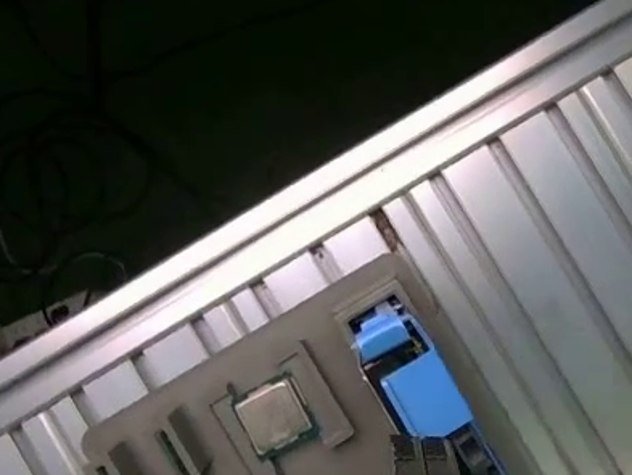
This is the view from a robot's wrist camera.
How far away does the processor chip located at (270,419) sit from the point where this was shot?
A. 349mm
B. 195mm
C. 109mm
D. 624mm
A
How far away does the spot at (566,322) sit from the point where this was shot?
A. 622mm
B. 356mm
B
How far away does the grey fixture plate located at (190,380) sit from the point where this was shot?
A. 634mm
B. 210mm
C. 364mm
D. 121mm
C
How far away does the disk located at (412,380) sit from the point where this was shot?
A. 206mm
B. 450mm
A
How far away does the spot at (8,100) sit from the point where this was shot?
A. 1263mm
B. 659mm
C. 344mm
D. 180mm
A
